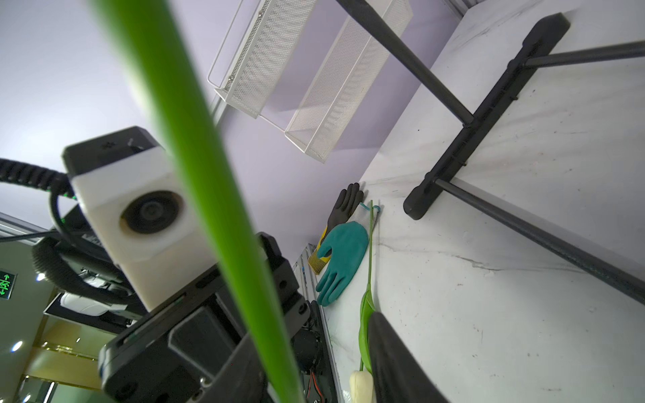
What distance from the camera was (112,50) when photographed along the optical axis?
47.3 cm

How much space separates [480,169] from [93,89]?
0.762 metres

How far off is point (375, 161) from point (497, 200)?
330 mm

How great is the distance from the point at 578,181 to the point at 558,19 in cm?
22.5

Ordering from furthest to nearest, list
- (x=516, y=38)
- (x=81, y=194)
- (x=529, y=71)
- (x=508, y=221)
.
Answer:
(x=516, y=38), (x=529, y=71), (x=508, y=221), (x=81, y=194)

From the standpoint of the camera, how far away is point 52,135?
50.8 centimetres

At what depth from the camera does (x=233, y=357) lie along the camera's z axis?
0.210 feet

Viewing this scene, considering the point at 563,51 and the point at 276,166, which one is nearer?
the point at 563,51

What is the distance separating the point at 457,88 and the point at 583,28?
16.8 cm

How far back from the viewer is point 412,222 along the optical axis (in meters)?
0.383

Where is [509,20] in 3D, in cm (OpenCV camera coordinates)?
(33.8, -28.9, 39.7)

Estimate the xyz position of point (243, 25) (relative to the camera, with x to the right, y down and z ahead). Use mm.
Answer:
(-163, -349, 492)

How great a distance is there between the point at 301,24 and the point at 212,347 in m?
0.513

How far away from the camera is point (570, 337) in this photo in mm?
181

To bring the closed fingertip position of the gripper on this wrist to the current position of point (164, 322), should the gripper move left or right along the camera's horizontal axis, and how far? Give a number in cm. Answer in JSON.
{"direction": "left", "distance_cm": 7.7}

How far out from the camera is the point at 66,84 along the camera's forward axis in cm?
48.1

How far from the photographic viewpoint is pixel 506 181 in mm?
279

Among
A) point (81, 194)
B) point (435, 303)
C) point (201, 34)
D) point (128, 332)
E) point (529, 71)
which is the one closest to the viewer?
point (81, 194)

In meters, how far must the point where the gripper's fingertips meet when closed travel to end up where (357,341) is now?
0.328

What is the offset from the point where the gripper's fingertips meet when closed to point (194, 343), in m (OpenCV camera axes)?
(-0.057, 0.011, 0.007)

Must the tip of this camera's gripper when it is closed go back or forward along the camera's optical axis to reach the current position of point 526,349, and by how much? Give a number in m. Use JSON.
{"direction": "forward", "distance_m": 0.104}

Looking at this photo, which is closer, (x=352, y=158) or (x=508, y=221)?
(x=508, y=221)

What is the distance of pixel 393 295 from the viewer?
0.348 m

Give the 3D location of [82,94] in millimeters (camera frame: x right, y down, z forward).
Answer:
(-516, -207, 491)

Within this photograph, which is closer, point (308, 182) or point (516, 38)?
point (516, 38)

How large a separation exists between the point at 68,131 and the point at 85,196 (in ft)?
2.178

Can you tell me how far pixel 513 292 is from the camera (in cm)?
22.4
